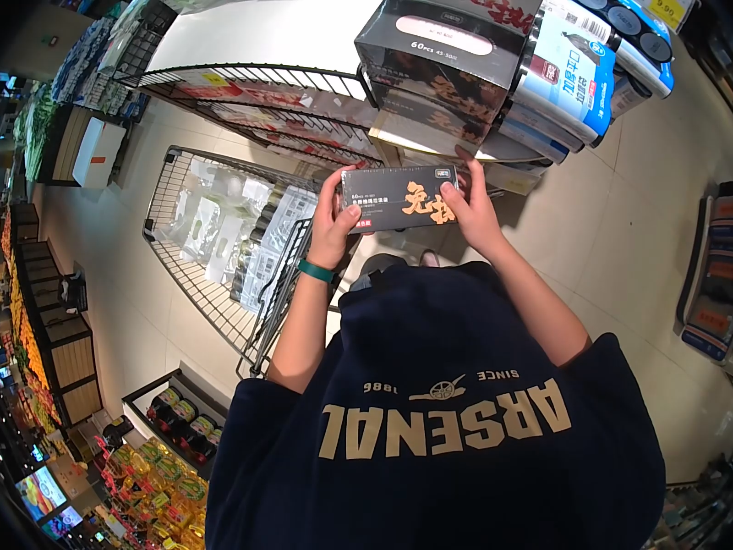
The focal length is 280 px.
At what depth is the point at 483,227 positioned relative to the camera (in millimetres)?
362

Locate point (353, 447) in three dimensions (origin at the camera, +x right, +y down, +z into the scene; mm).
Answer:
(-11, 136, 192)

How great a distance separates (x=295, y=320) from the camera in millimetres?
389

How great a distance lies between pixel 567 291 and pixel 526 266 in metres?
1.17

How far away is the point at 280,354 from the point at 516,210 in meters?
1.24

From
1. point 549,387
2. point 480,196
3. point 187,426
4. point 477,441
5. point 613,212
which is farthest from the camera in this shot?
point 187,426

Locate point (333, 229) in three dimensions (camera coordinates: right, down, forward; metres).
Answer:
(-0.042, -0.058, 0.355)

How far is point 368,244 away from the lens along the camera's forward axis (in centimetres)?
138.2

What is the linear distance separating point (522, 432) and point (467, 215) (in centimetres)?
28.1

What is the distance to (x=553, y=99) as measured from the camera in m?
0.20

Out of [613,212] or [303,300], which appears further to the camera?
[613,212]

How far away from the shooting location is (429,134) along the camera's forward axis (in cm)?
37.2

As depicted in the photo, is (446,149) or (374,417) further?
(446,149)

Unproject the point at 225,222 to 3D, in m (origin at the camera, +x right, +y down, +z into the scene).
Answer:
(-0.425, -0.158, 0.761)

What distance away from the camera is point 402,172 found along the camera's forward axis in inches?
14.15

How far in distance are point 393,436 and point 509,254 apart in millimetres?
290

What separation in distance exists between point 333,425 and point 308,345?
0.578 feet

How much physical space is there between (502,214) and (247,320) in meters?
1.15

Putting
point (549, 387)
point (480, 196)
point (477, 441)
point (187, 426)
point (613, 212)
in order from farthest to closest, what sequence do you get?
point (187, 426) > point (613, 212) > point (480, 196) > point (549, 387) > point (477, 441)

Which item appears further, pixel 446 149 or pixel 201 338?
pixel 201 338

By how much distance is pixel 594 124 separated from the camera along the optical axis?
0.19 meters

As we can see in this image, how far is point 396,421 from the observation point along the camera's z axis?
21.1 centimetres

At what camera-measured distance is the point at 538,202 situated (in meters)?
1.18
